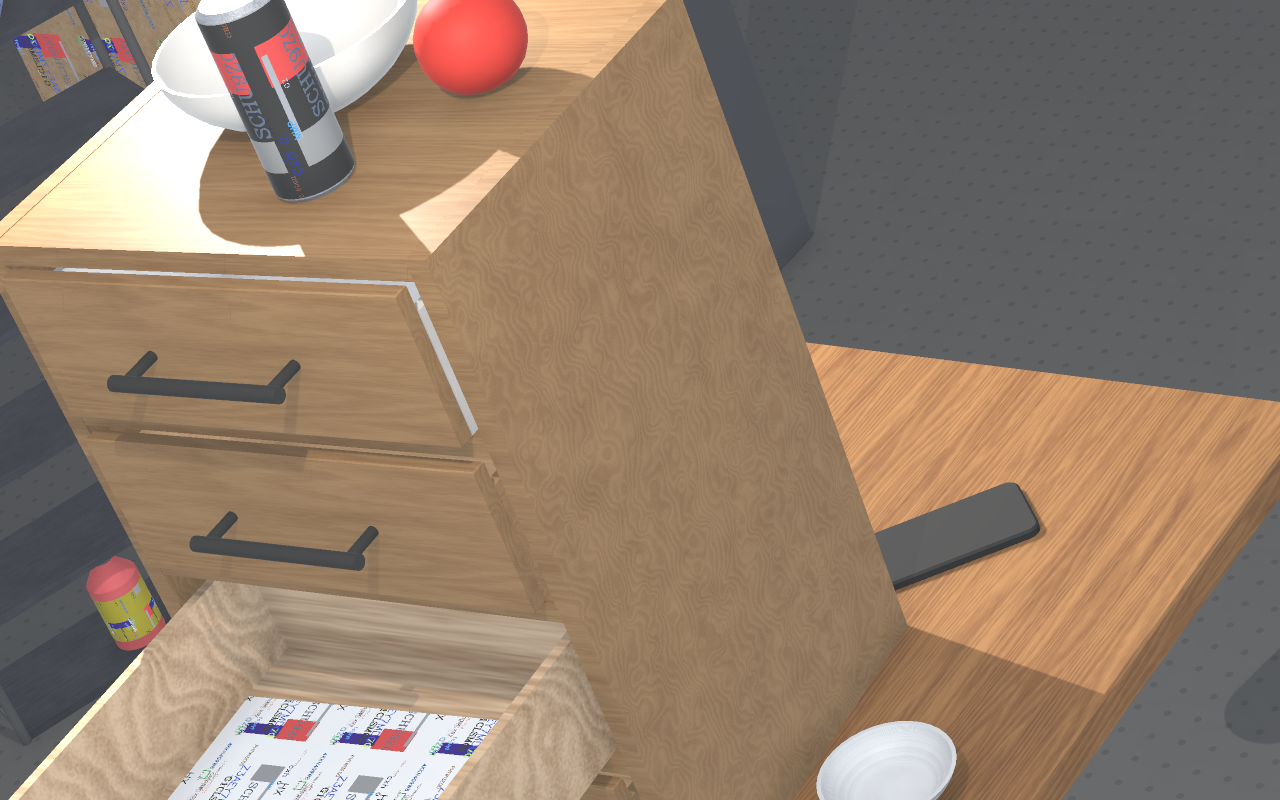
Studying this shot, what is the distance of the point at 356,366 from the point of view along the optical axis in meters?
1.805

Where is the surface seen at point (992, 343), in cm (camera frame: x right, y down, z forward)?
(45.9, -7.4, 391.2)

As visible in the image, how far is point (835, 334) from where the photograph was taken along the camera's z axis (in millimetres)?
4054

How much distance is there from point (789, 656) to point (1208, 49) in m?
2.489

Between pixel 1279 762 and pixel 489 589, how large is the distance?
1459 millimetres

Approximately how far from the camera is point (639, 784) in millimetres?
1952

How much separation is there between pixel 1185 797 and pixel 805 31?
2010mm

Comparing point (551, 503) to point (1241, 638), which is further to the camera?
point (1241, 638)

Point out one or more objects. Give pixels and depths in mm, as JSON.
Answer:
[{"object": "phone", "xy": [957, 534], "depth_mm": 2258}]

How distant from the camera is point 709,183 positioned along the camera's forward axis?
196.0 cm

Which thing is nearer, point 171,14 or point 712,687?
point 712,687

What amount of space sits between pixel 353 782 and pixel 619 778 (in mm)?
187

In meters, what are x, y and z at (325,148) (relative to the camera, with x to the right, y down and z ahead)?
(-0.191, -0.153, 1.827)

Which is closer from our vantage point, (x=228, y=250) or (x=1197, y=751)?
(x=228, y=250)

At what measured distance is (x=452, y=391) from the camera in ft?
5.883

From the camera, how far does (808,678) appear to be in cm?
209.2

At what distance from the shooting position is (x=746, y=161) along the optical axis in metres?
4.147

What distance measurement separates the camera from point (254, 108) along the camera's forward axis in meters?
1.805
